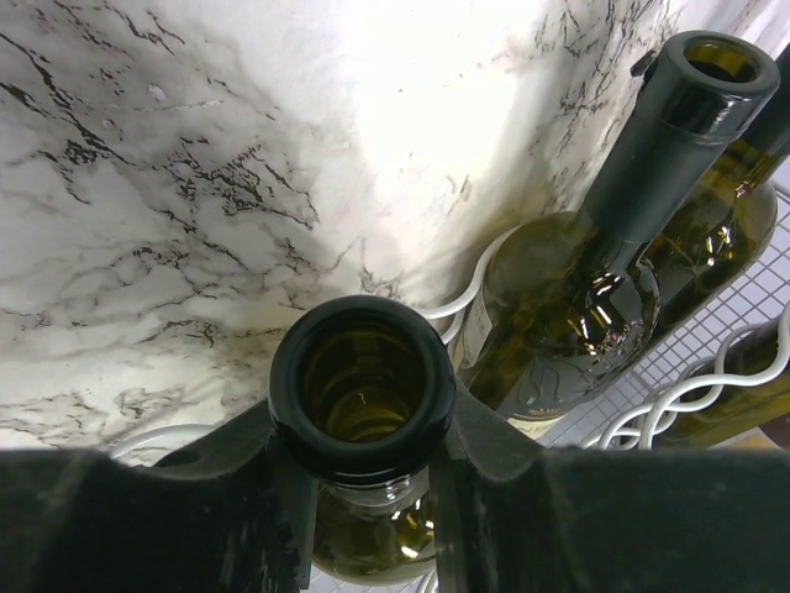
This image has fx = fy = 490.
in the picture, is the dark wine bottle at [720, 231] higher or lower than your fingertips Higher.
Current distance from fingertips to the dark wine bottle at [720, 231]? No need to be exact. ~0.18 meters.
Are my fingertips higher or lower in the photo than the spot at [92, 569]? Higher.
